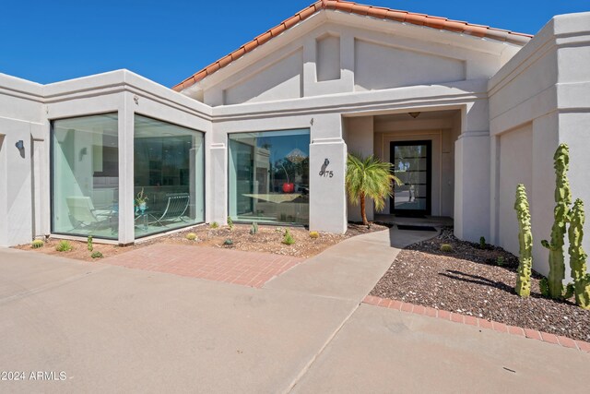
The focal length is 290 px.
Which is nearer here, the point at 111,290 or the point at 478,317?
the point at 478,317

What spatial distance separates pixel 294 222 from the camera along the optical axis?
870 centimetres

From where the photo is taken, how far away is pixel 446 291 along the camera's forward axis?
387 centimetres

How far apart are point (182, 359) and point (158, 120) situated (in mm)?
6265

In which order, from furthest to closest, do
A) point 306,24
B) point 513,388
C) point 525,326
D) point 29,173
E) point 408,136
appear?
1. point 408,136
2. point 306,24
3. point 29,173
4. point 525,326
5. point 513,388

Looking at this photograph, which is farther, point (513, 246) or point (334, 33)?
point (334, 33)

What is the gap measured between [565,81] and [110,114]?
8.37 metres

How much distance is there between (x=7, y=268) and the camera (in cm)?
486

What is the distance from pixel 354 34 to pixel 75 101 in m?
7.15

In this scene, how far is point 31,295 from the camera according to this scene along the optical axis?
3.78 meters

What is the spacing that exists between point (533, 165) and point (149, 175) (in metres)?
7.82

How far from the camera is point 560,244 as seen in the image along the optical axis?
3.47 m

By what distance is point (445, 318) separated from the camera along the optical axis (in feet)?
10.5

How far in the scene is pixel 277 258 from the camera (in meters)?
5.49

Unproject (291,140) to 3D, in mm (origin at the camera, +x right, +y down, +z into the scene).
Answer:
(-94, -1643, 8500)

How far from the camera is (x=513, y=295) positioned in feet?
12.0

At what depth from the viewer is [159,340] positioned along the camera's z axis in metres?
2.78

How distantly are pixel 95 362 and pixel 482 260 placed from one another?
5.86 metres

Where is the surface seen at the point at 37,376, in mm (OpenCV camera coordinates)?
(-2022, 1403, 2283)

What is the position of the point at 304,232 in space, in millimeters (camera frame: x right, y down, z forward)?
(265, 983, 7953)

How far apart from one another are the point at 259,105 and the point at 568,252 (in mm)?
7428

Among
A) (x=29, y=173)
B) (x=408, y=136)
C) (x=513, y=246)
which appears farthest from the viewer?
(x=408, y=136)

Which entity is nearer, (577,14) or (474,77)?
(577,14)
